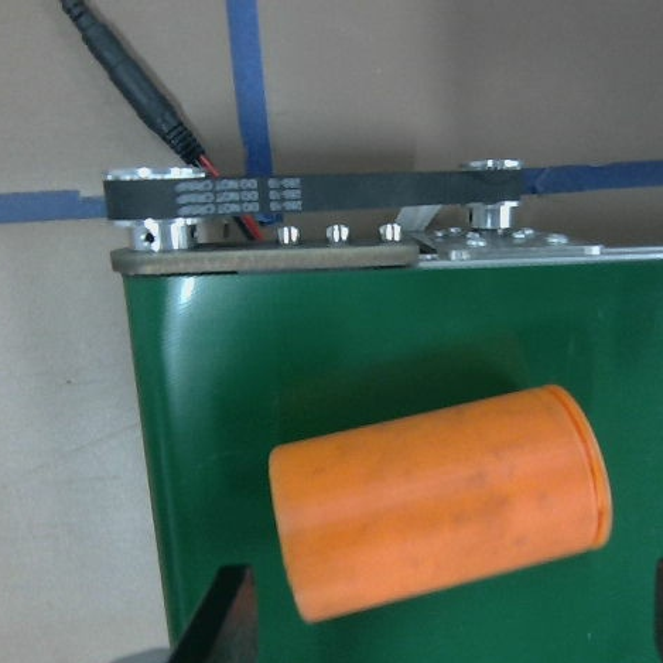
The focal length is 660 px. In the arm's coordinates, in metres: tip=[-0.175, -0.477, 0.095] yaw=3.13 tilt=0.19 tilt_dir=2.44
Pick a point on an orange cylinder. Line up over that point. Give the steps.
Orange cylinder: at (438, 503)
Spot straight below the gripper: (447, 571)
Error right in the image ≈ -0.001 m
Error up in the image ≈ 0.018 m
Image right, in the arm's axes = (cos(yaw), sin(yaw)) = (cos(3.13), sin(3.13)) = (-1.000, 0.012)
Image up, in the arm's axes = (-sin(yaw), cos(yaw)) = (-0.012, -1.000)
Move = error right * image right + error up * image up = -0.001 * (-1.000, 0.012) + 0.018 * (-0.012, -1.000) = (0.001, -0.018) m
New position = tip + move = (-0.175, -0.477) + (0.001, -0.018) = (-0.174, -0.495) m
Distance to move = sqrt(0.001^2 + (-0.018)^2) = 0.018 m
Lined up already (within 0.02 m)? 0.018 < 0.02, so yes
